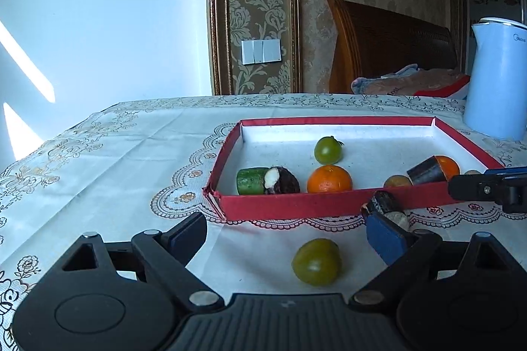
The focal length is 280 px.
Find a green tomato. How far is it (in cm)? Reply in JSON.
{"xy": [328, 150], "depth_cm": 33.5}
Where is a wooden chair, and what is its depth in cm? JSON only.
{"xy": [388, 45], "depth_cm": 148.8}
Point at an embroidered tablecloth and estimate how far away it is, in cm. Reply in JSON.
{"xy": [114, 161], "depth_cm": 36.2}
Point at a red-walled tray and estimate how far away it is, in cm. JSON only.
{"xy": [290, 203], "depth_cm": 23.6}
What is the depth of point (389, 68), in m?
1.50
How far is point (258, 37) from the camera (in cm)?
101.1
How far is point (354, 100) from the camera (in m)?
0.67
